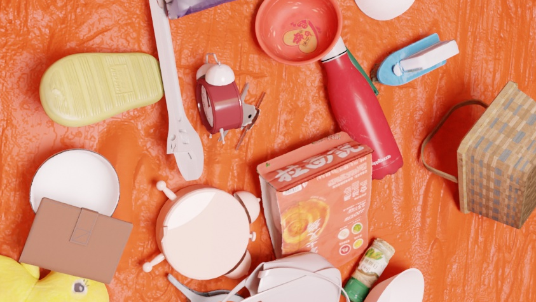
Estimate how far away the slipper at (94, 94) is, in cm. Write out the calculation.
Opposite edges: (40, 99), (159, 69)
Actual span across the view ≈ 16.6 cm
Apparent span = √((159 − 40)² + (99 − 69)²) = 123 px
Focal length ≈ 580 px
Depth = focal length × actual span / apparent span = 580 × 16.6 / 123 = 78.3 cm
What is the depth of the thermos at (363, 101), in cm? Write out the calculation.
Opposite edges: (337, 40), (394, 173)
Actual span across the view ≈ 22.8 cm
Apparent span = √((394 − 337)² + (173 − 40)²) = 145 px
Depth = focal length × actual span / apparent span = 580 × 22.8 / 145 = 91.2 cm
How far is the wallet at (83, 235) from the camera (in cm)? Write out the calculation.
Opposite edges: (30, 228), (122, 253)
Actual span across the view ≈ 12.2 cm
Apparent span = √((122 − 30)² + (253 − 228)²) = 95 px
Depth = focal length × actual span / apparent span = 580 × 12.2 / 95 = 74.5 cm
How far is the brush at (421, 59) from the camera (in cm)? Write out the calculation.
Opposite edges: (374, 79), (454, 40)
Actual span across the view ≈ 14.5 cm
Apparent span = √((454 − 374)² + (79 − 40)²) = 89 px
Depth = focal length × actual span / apparent span = 580 × 14.5 / 89 = 94.5 cm
